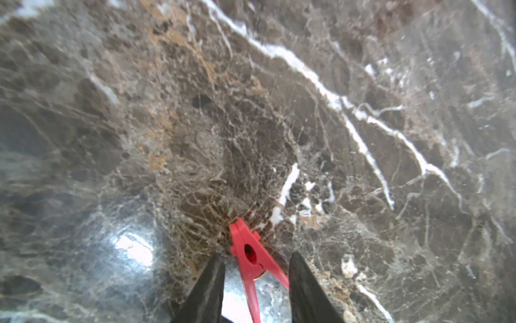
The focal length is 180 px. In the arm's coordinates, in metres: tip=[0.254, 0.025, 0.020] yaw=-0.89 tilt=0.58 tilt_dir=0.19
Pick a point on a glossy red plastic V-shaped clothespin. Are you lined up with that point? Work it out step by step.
Glossy red plastic V-shaped clothespin: at (251, 257)
Spot straight below the gripper: (253, 258)
Gap right in the picture: about 0.000 m
Gap up in the picture: about 0.000 m
Picture right, in the arm's axes = (cos(yaw), sin(yaw)) = (cos(-0.89), sin(-0.89)) = (0.629, -0.777)
Picture up, in the arm's axes = (-sin(yaw), cos(yaw)) = (0.777, 0.629)
Move = gap right * picture right + gap up * picture up = 0.000 * (0.629, -0.777) + 0.000 * (0.777, 0.629) = (0.000, 0.000) m
Goal = tip + move = (0.254, 0.025) + (0.000, 0.000) = (0.254, 0.025) m
Length of the move = sqrt(0.000^2 + 0.000^2) = 0.000 m
Lined up (within 0.02 m)? 0.000 < 0.02, so yes
